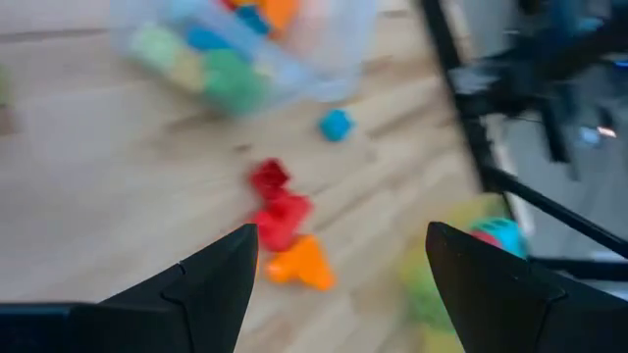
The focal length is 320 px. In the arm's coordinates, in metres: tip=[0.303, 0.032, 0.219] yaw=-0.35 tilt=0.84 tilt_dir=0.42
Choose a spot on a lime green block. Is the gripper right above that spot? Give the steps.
Lime green block: pixel (158, 44)
Going straight down, the gripper lands at: (169, 241)
Gap right in the picture ≈ -0.026 m
Gap up in the picture ≈ 0.186 m
Picture right, in the arm's axes = (cos(yaw), sin(yaw)) = (cos(-0.35), sin(-0.35)) = (0.939, -0.343)
Picture up, in the arm's axes = (-sin(yaw), cos(yaw)) = (0.343, 0.939)
Move = gap right * picture right + gap up * picture up = -0.026 * (0.939, -0.343) + 0.186 * (0.343, 0.939) = (0.039, 0.184) m
Goal = tip + move = (0.303, 0.032) + (0.039, 0.184) = (0.342, 0.216) m
Distance to move = sqrt(0.039^2 + 0.184^2) = 0.188 m
Lined up (within 0.02 m)? 0.188 >= 0.02, so no
